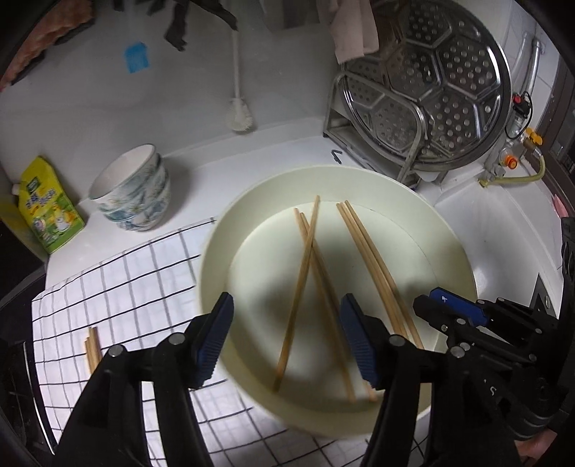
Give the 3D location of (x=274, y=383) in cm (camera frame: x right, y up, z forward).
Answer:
(-1.2, -13.6, 17.8)

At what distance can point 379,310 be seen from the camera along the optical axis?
8.73 inches

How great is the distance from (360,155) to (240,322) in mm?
359

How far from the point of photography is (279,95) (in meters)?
0.348

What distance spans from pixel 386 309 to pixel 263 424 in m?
0.186

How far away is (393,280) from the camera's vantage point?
0.240 m

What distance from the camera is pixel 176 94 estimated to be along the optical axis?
262 millimetres

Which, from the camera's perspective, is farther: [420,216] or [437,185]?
[437,185]

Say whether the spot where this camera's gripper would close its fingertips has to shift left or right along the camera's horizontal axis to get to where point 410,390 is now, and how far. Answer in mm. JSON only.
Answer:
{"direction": "right", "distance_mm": 38}

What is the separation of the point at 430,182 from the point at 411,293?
9.27 inches

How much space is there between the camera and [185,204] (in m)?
0.327

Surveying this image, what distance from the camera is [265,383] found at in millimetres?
177

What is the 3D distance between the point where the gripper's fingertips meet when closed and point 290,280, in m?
0.109

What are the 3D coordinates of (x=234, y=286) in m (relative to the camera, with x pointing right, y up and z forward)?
(-0.057, -0.050, 0.231)

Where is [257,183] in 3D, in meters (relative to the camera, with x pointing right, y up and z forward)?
(-0.032, 0.063, 0.237)

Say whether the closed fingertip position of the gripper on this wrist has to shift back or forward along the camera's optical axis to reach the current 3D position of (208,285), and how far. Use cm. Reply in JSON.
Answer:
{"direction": "forward", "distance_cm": 5.5}

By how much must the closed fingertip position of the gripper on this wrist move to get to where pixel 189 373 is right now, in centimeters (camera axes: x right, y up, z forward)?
(-3.5, -1.4, -6.6)

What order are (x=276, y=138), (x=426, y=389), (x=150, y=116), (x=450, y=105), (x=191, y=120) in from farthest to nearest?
(x=276, y=138), (x=191, y=120), (x=150, y=116), (x=450, y=105), (x=426, y=389)

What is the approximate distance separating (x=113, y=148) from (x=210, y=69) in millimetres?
209

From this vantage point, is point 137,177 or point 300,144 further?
point 300,144

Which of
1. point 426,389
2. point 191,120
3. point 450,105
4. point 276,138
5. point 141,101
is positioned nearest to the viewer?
point 426,389

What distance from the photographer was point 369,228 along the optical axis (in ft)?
0.926

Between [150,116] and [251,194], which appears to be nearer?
[251,194]

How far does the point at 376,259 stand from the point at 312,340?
0.125 meters

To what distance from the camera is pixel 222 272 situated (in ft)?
0.727

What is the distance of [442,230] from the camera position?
0.753 feet

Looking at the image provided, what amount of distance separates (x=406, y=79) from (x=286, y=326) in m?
0.381
